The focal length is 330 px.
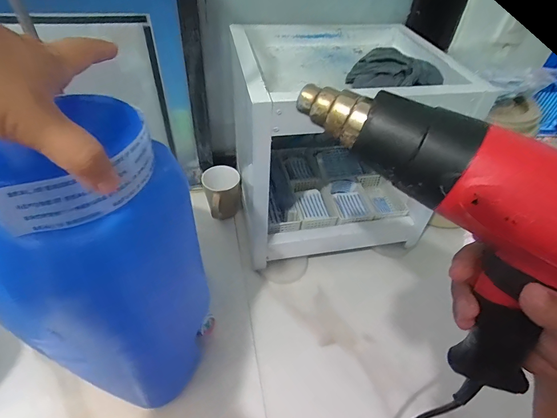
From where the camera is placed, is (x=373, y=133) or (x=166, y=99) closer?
(x=373, y=133)

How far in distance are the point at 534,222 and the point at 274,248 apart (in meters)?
0.450

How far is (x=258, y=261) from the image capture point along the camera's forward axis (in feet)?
2.097

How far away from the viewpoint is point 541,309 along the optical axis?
20.9cm

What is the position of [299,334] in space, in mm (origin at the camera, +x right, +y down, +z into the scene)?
(37, 224, 581)

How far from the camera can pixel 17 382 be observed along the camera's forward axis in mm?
501

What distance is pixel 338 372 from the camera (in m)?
0.551

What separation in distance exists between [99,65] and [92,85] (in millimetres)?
39

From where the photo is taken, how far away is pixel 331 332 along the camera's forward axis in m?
0.585

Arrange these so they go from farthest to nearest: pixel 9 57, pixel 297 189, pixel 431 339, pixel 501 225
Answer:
pixel 297 189 → pixel 431 339 → pixel 501 225 → pixel 9 57

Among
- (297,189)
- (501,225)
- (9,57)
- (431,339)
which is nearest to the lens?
(9,57)

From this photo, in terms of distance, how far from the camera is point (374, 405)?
0.518m

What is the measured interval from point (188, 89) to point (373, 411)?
654 millimetres

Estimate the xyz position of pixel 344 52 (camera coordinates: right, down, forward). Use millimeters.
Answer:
(125, -296, 620)

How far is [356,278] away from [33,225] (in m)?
0.550

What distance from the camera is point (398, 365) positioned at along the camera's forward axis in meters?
0.572

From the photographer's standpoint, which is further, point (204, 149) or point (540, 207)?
point (204, 149)

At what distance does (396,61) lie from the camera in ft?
1.523

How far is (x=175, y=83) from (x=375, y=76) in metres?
0.377

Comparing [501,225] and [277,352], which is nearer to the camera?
[501,225]

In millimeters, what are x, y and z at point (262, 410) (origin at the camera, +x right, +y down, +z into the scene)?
(-24, 310, 503)

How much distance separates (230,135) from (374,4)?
41.5cm

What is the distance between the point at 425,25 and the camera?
738 millimetres
